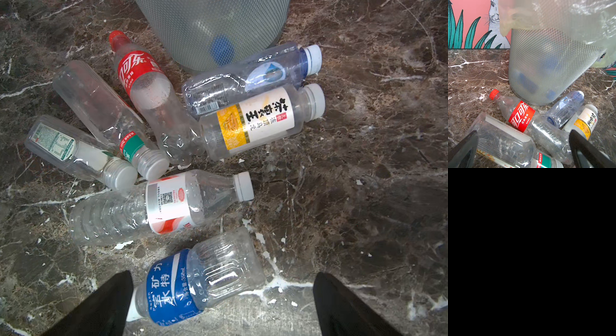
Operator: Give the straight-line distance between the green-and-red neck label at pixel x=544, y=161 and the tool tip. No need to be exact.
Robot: ~14 centimetres
